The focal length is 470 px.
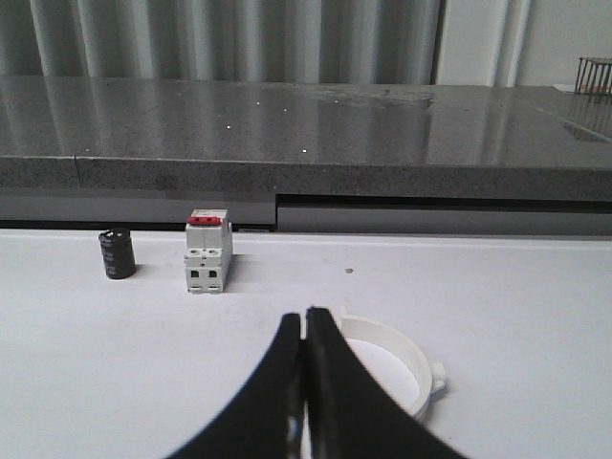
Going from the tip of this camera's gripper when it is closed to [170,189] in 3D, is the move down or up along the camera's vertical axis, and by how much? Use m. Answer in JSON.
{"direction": "up", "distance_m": 0.066}

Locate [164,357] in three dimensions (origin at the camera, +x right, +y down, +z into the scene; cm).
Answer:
(-11.3, 11.4, 38.9)

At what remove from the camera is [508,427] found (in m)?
0.330

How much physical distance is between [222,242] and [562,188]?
402 mm

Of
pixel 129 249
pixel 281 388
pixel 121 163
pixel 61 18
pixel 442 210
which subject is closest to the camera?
pixel 281 388

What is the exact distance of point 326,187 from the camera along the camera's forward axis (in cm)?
56.1

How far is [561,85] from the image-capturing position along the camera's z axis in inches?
42.49

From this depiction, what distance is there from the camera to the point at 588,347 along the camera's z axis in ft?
1.340

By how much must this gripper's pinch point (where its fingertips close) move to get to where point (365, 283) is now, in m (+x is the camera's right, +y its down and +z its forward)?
(0.063, 0.037, 0.379)

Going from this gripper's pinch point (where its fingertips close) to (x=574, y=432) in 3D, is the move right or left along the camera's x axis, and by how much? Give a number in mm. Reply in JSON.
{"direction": "right", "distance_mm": 184}

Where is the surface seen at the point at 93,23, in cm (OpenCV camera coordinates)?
(-49.7, -46.2, 112.5)

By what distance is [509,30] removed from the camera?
1.042 m

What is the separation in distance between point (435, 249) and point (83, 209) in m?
0.444

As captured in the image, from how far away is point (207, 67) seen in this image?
117.3cm

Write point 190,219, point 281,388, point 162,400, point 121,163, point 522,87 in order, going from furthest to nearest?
point 522,87, point 121,163, point 190,219, point 162,400, point 281,388

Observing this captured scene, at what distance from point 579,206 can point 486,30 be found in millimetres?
595

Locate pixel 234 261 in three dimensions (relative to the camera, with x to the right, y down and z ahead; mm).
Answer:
(-77, 49, 532)

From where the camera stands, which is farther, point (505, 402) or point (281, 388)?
point (505, 402)

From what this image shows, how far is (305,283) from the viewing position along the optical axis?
49.4cm

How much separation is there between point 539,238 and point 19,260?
617 mm

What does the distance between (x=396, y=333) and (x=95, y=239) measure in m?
0.384

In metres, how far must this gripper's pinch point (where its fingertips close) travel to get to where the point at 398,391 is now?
0.270

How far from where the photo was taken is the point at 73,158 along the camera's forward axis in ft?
1.793

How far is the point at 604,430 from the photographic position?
328 mm

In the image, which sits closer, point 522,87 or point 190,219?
point 190,219

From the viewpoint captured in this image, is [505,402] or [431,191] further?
[431,191]

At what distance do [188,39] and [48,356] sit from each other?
3.151 feet
